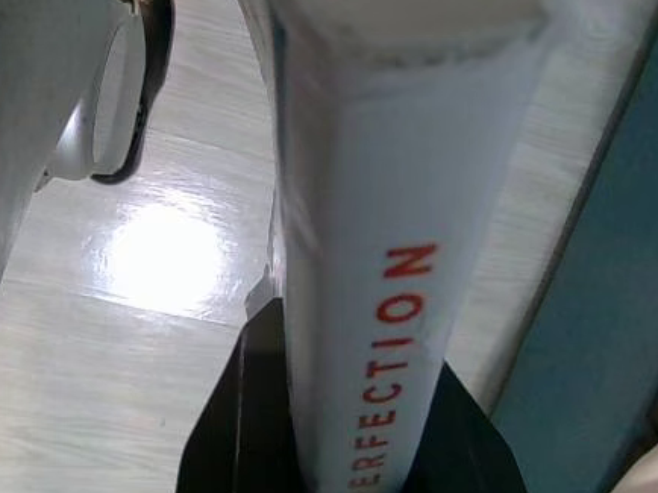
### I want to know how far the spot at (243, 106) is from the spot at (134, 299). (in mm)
About 232mm, straight-line.

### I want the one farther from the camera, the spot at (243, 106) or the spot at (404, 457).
The spot at (243, 106), it's more distant.

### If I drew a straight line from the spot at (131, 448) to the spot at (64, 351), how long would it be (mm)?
About 145mm, straight-line.

